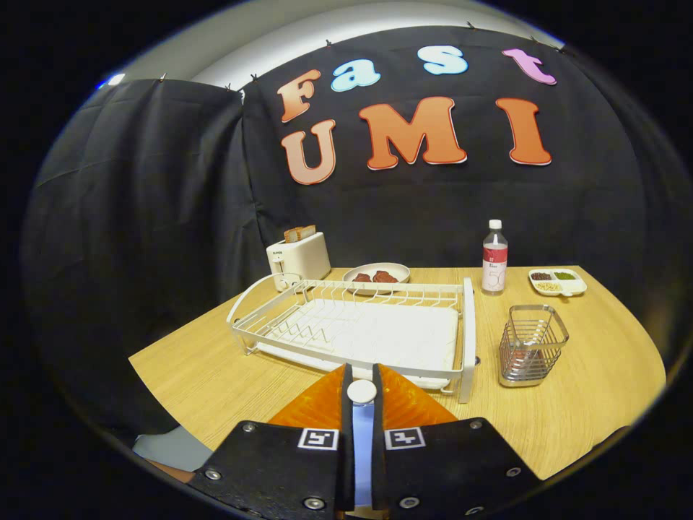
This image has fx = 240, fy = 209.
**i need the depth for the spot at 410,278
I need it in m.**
0.689 m

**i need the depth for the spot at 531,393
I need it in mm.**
191 mm

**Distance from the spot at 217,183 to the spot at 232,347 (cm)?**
88.6 cm

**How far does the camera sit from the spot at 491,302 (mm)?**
456 mm

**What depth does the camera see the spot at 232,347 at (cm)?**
43.3 cm

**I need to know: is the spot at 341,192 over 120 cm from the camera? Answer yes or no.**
No

